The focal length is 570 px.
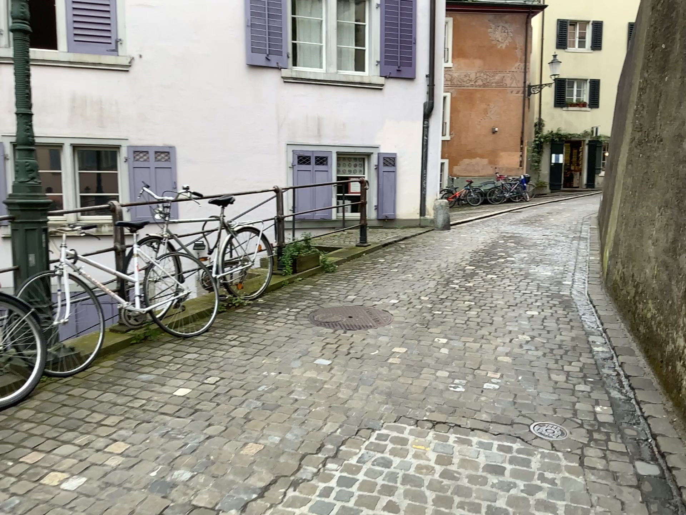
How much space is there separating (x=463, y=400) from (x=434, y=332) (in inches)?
45.5

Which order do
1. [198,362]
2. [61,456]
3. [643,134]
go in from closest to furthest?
[61,456], [198,362], [643,134]

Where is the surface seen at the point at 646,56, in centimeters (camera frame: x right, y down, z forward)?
(217, -142, 401)

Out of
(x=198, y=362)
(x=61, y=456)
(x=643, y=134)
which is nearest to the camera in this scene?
(x=61, y=456)

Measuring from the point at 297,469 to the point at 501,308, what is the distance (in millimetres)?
2955

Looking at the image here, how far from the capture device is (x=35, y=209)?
11.4ft

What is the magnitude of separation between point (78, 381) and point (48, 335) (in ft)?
1.11

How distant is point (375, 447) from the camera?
8.79 feet

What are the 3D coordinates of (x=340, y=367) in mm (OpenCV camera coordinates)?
(19, 701, 3643)

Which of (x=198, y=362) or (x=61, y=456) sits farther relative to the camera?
(x=198, y=362)

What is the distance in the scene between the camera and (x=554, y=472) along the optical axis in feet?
8.18

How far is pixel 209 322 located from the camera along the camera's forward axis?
14.8 ft

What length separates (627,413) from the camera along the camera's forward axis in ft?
9.86

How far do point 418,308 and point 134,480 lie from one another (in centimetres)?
304

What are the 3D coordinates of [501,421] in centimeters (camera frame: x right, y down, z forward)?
(85, 84, 294)

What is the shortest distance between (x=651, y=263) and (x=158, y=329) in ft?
11.4

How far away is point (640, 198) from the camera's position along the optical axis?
161 inches

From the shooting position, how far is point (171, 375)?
3500 millimetres

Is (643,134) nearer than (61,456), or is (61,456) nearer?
(61,456)

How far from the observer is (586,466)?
253 cm

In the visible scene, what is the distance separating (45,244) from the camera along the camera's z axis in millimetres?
3525

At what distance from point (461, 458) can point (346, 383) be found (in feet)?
3.16
